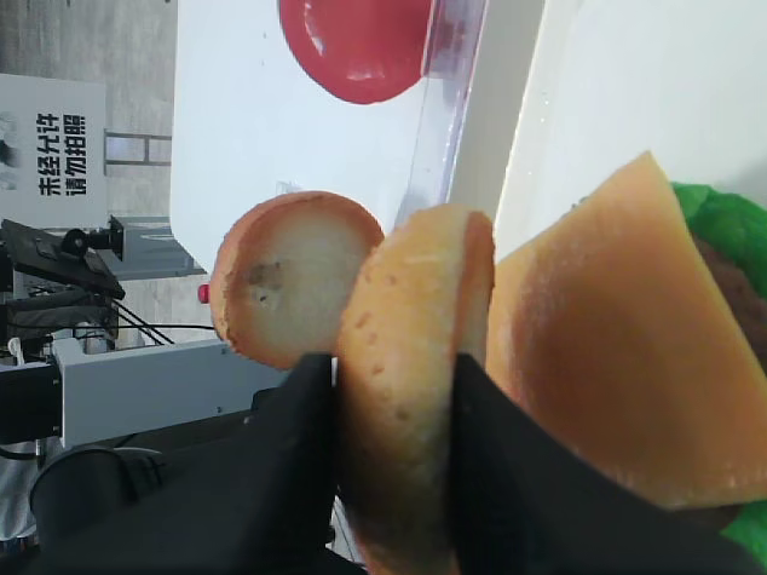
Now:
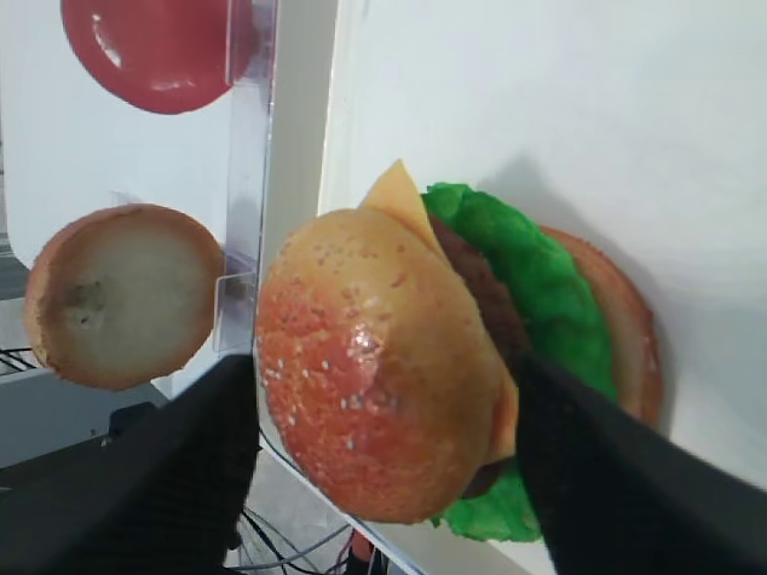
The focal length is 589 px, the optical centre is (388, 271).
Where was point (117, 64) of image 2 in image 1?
[320, 51]
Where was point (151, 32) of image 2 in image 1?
[355, 20]
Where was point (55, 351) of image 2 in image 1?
[234, 325]
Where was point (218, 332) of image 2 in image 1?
hidden
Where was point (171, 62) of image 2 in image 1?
[369, 51]
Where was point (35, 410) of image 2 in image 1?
[173, 380]
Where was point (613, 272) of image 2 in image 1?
out of view
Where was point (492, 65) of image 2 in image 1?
[741, 55]
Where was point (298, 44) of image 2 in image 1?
[502, 33]
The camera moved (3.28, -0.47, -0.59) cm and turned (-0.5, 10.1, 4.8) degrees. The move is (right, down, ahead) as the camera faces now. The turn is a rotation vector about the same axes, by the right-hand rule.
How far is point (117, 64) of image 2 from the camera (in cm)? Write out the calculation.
Match in image 1: (320, 51)
Lens distortion: small
Corrected for the turn = (320, 51) rotated by (0.5, -10.1, -4.8) degrees = (192, 47)
Shift in x = 192 - 117 = 75 px
Pixels from centre = 192 - 388 = -196 px
Depth = (focal length * move right - pixels from centre * move ahead) / shift = (589 * 3.28 - (-196) * (-0.59)) / 75 = (1931.92 - 115.64) / 75 = 1816.28 / 75 = 24.2 cm
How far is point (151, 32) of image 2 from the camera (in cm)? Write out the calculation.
Match in image 1: (355, 20)
Lens distortion: small
Corrected for the turn = (355, 20) rotated by (0.5, -10.1, -4.8) degrees = (226, 15)
Shift in x = 226 - 151 = 75 px
Pixels from centre = 226 - 388 = -162 px
Depth = (focal length * move right - pixels from centre * move ahead) / shift = (589 * 3.28 - (-162) * (-0.59)) / 75 = (1931.92 - 95.58) / 75 = 1836.34 / 75 = 24.5 cm
